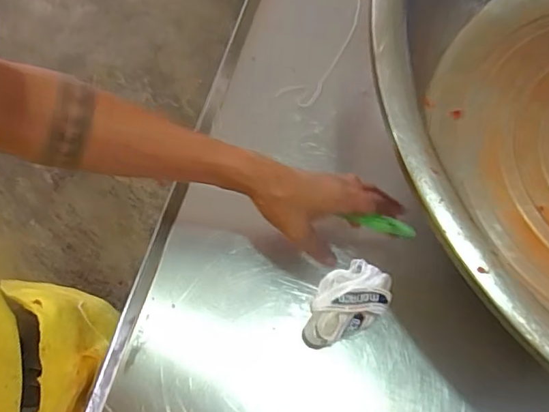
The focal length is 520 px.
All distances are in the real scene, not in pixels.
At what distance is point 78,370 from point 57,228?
97.7 centimetres

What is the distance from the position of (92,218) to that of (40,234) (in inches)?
6.22

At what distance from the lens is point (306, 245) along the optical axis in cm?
52.4

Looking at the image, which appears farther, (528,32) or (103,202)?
(103,202)

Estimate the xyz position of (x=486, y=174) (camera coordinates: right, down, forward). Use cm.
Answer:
(26.2, -3.9, 66.6)

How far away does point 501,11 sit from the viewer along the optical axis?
0.715 meters

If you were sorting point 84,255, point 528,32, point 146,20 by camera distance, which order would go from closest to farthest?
1. point 528,32
2. point 84,255
3. point 146,20

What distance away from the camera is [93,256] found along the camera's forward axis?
4.588ft

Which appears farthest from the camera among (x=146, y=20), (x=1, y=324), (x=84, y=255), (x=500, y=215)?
(x=146, y=20)

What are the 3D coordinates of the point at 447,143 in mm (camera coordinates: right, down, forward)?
(221, -80, 686)

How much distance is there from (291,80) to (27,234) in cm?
100.9

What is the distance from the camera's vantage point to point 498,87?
2.251 ft

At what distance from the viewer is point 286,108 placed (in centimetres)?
70.7

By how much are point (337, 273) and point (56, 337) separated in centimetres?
30.3

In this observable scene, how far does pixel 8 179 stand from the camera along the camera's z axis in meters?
1.442

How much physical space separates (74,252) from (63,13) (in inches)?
31.33

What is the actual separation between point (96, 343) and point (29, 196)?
987 millimetres

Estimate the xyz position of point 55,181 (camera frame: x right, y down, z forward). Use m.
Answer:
(-0.637, -0.070, 1.482)

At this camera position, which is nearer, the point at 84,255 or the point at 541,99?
the point at 541,99

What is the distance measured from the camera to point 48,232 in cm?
140.4

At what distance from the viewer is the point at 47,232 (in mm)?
1402

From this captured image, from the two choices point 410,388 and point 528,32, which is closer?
point 410,388

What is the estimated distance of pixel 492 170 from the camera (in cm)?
66.7
